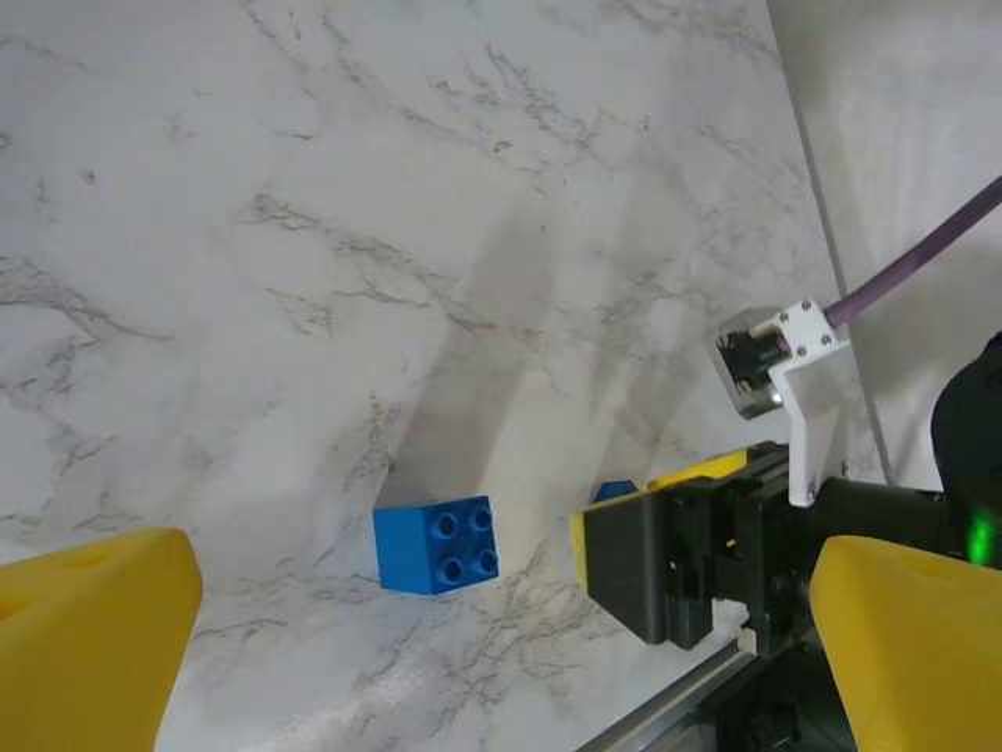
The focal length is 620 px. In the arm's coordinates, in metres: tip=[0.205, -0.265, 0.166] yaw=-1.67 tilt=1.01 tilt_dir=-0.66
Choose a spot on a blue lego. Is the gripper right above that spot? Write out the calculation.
Blue lego: pixel (436, 549)
Going straight down, the gripper lands at: (215, 551)
Gap right in the picture ~ 0.064 m
Gap up in the picture ~ 0.002 m
Picture right, in the arm's axes = (cos(yaw), sin(yaw)) = (cos(-1.67), sin(-1.67)) = (-0.099, -0.995)
Picture up, in the arm's axes = (-sin(yaw), cos(yaw)) = (0.995, -0.099)
Move = gap right * picture right + gap up * picture up = 0.064 * (-0.099, -0.995) + 0.002 * (0.995, -0.099) = (-0.004, -0.064) m
New position = tip + move = (0.205, -0.265) + (-0.004, -0.064) = (0.201, -0.329) m
Length of the move = sqrt((-0.004)**2 + (-0.064)**2) = 0.064 m
Lined up (within 0.02 m)? 0.064 >= 0.02, so no
